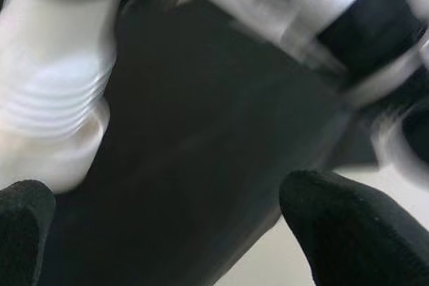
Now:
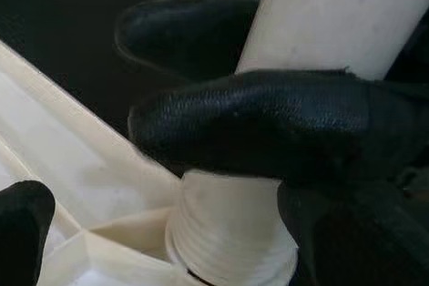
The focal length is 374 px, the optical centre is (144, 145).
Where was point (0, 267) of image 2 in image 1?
on the gripper
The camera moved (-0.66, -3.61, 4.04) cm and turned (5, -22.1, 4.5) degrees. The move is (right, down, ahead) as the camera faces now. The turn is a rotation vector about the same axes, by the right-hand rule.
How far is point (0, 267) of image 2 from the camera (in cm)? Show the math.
In image 1: it moves with the camera, so can't triangulate
Depth ≈ 7.0 cm
